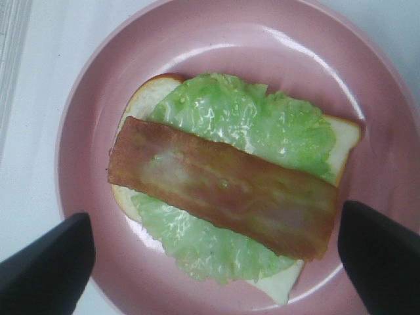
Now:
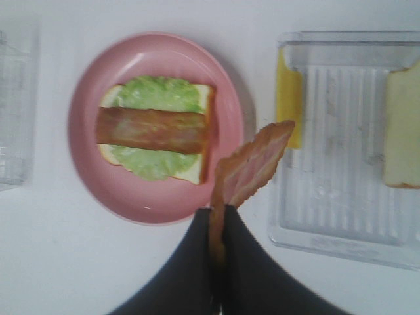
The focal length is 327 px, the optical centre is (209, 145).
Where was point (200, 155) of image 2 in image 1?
[302, 262]
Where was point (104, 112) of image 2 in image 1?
[133, 128]
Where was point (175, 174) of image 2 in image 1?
[245, 279]
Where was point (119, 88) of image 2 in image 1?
[172, 86]
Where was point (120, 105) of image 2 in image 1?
[167, 119]
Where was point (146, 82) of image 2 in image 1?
[229, 89]
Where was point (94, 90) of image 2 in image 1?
[122, 70]
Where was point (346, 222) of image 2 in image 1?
out of view
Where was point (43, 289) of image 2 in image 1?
out of view
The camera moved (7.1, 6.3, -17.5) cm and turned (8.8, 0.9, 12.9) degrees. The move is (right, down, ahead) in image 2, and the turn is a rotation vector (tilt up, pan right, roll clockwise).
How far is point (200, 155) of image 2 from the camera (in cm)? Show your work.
Match in image 1: (302, 262)
Lens distortion: small
With the camera's turn undone = (302, 262) rotated by (-8.8, -0.9, -12.9) degrees = (333, 296)
Shift in y = 296 - 155 = 141 px
Pixels from centre = 296 - 145 = 151 px
Depth = (focal length · move down - pixels from centre · move ahead) / shift = (327 · 6.3 - 151 · (-17.5)) / 141 = (2060.1 - (-2642.5)) / 141 = 4702.6 / 141 = 33.4 cm
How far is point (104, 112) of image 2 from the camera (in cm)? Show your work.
Match in image 1: (133, 128)
Lens distortion: small
With the camera's turn undone = (133, 128) rotated by (-8.8, -0.9, -12.9) degrees = (131, 196)
Shift in y = 196 - 112 = 84 px
Pixels from centre = 196 - 145 = 51 px
Depth = (focal length · move down - pixels from centre · move ahead) / shift = (327 · 6.3 - 51 · (-17.5)) / 84 = (2060.1 - (-892.5)) / 84 = 2952.6 / 84 = 35.1 cm
